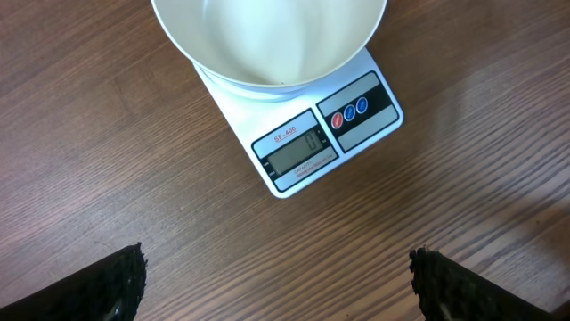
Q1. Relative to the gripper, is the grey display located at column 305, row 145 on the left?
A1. no

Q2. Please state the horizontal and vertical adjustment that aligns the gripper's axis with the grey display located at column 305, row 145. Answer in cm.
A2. right: 2.0cm; down: 3.7cm

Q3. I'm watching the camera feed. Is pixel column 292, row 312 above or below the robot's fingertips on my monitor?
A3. below

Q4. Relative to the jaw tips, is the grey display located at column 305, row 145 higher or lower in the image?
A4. higher

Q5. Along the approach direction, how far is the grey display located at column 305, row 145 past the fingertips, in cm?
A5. ~18.5cm

